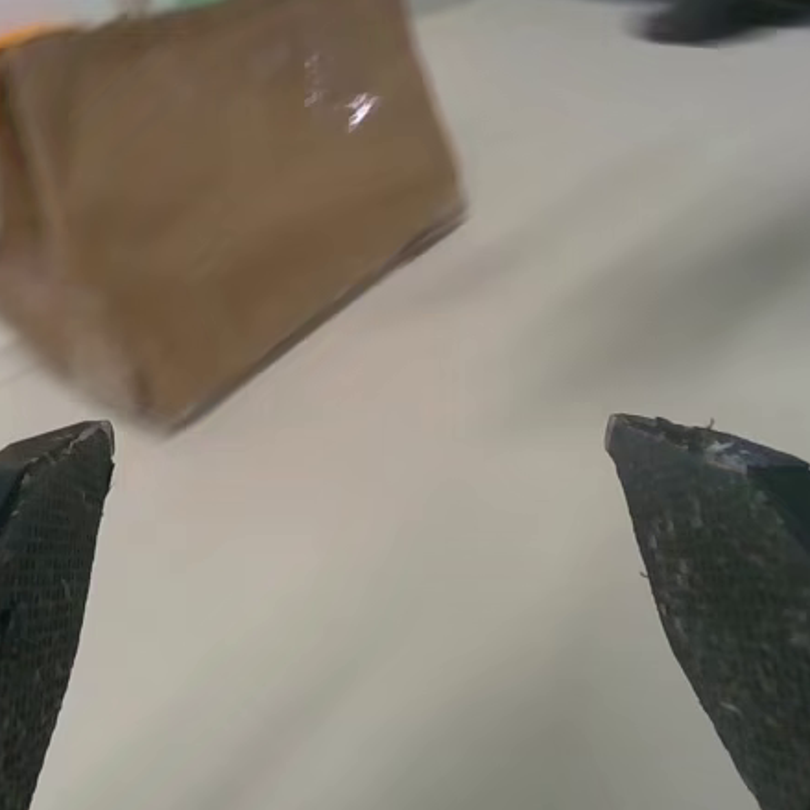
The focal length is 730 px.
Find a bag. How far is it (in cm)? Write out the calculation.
Location: (214, 189)
Edge pixels: (169, 12), (255, 372)
Size in pixels = sqrt((255 - 169)^2 + (372 - 12)^2) = 370 px
Physical size: about 14.1 cm
Distance from the camera = focal length * physical size / size in pixels = 730 * 14.1 / 370 = 27.8 cm
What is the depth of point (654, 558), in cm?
9.1
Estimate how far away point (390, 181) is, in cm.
33.7
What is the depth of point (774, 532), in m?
0.068
